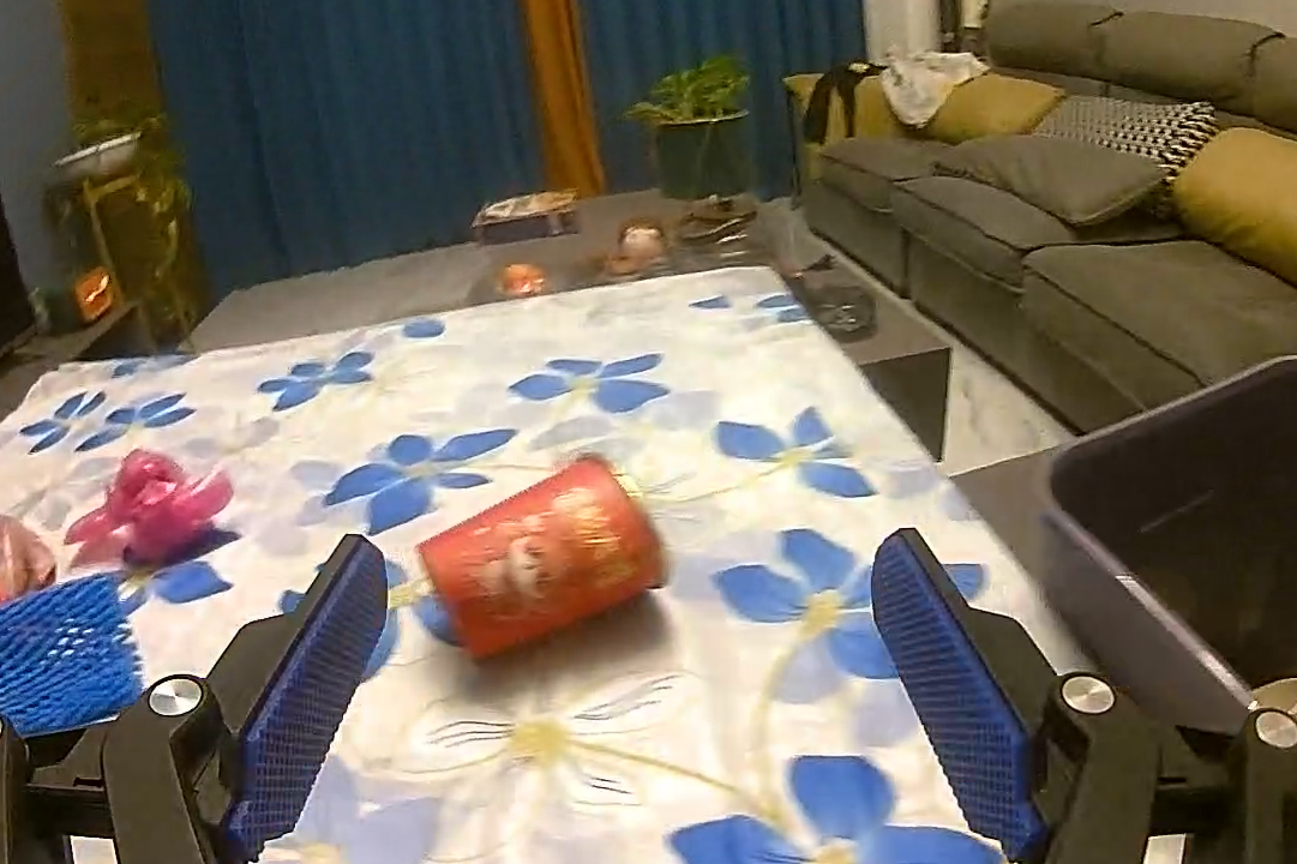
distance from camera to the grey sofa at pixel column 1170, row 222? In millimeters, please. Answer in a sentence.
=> The grey sofa at pixel column 1170, row 222 is at a depth of 1410 millimeters.
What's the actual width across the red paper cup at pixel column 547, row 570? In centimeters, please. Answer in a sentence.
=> Width-wise, the red paper cup at pixel column 547, row 570 comes in at 5.6 centimeters.
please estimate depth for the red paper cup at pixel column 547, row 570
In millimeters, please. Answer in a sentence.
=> From the viewpoint of this photo, the red paper cup at pixel column 547, row 570 is 266 millimeters away.
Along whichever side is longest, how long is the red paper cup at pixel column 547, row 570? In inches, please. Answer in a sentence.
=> A ruler laid along the red paper cup at pixel column 547, row 570 would read about 3.3 inches.
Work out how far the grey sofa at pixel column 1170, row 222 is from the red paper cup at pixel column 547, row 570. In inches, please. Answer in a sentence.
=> The direct distance between the grey sofa at pixel column 1170, row 222 and the red paper cup at pixel column 547, row 570 works out to 71.0 inches.
